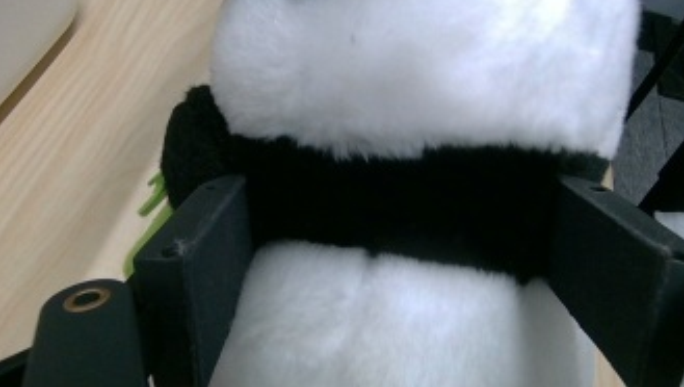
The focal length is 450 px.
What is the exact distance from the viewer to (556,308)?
0.093 meters

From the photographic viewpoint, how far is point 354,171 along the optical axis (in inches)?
4.11

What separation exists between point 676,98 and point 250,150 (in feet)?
4.552

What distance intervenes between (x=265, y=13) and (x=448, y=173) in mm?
56

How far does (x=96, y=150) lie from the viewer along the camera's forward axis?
0.760ft

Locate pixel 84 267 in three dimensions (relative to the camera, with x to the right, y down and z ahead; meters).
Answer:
(-0.114, 0.033, 0.204)

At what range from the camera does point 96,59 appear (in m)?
0.259

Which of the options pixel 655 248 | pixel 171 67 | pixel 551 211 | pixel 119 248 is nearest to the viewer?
pixel 655 248

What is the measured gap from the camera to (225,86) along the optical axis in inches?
4.22

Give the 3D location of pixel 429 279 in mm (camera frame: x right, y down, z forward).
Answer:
(19, 19, 99)

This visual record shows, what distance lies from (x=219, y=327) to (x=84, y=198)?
17.5cm

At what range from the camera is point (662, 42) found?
4.015 feet

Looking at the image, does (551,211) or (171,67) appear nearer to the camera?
(551,211)

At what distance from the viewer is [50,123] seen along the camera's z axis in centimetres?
23.7

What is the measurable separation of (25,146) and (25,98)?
0.105 feet

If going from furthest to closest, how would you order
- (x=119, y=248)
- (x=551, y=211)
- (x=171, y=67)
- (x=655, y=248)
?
(x=171, y=67) > (x=119, y=248) > (x=551, y=211) > (x=655, y=248)

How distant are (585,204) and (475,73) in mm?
36

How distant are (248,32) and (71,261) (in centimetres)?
15.7

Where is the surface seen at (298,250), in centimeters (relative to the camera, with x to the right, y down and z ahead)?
(-1.0, 1.3, 10.7)

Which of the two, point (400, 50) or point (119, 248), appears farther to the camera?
point (119, 248)

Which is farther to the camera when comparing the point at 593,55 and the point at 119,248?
the point at 119,248

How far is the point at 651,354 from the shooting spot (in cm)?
6.9

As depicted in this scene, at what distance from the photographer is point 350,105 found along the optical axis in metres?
0.101
